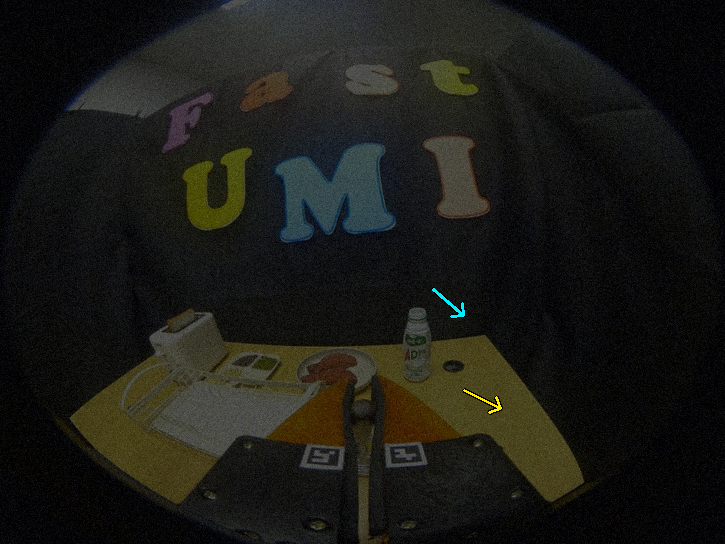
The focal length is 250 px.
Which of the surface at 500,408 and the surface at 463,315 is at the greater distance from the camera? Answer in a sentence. It's the surface at 463,315.
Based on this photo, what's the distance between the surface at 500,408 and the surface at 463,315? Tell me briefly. Approximately 14.0 inches.
